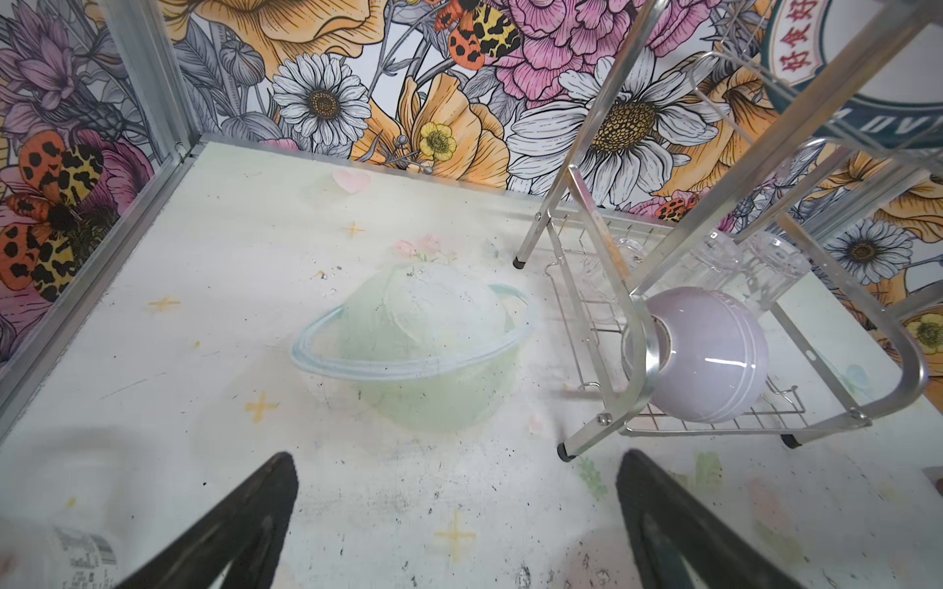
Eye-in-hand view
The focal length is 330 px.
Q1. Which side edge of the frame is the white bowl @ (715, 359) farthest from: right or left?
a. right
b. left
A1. b. left

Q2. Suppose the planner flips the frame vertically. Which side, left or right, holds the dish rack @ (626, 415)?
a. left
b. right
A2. b. right

